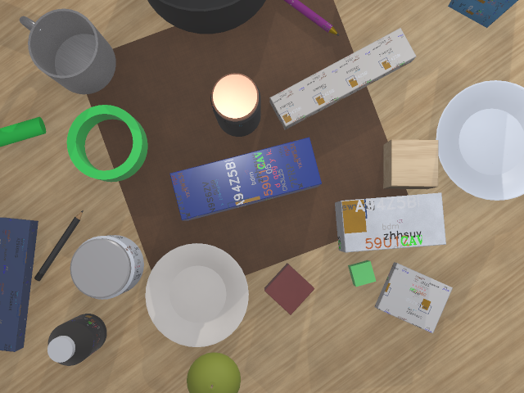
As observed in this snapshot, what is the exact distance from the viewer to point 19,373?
3.207 feet

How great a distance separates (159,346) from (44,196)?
262 millimetres

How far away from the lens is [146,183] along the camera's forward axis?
989mm

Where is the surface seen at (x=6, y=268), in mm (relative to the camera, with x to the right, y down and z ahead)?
(-342, 96, 948)

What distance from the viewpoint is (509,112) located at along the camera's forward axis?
98.9 cm

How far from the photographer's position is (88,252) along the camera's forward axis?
88.8 centimetres

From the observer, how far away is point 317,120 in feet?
3.256

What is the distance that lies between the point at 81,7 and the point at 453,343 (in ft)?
2.296

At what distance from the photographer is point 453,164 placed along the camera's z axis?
977mm

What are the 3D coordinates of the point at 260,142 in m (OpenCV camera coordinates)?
(-0.002, -0.076, 0.991)

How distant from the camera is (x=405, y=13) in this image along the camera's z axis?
100.0cm

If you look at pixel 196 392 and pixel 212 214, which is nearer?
pixel 196 392

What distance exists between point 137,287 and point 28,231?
0.165 meters

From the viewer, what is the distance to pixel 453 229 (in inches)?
38.84

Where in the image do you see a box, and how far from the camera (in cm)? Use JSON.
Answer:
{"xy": [246, 179], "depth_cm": 91.7}

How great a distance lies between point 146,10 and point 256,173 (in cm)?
29.2
